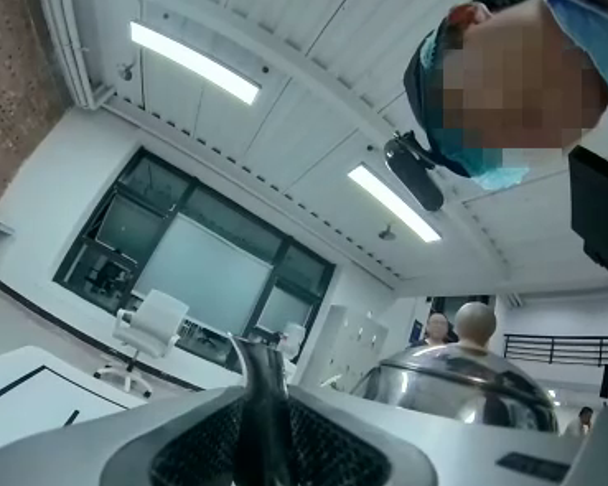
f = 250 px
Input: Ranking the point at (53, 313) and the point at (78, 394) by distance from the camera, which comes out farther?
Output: point at (53, 313)
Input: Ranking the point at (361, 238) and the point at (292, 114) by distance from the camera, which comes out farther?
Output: point at (361, 238)
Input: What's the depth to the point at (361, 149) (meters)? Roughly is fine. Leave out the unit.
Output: 2.4
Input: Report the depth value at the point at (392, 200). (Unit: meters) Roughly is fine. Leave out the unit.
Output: 2.3
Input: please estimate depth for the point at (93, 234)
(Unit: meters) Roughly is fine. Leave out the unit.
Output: 2.5
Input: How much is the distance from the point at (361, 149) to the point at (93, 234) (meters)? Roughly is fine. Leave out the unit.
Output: 3.4
